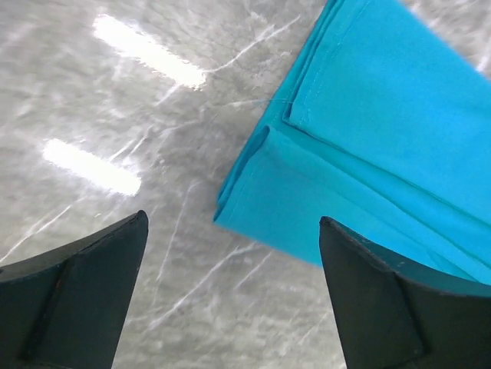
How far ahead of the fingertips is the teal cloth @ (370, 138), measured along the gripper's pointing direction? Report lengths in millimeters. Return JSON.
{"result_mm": 124}
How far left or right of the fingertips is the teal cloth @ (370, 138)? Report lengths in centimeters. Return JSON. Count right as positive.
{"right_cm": 11.8}
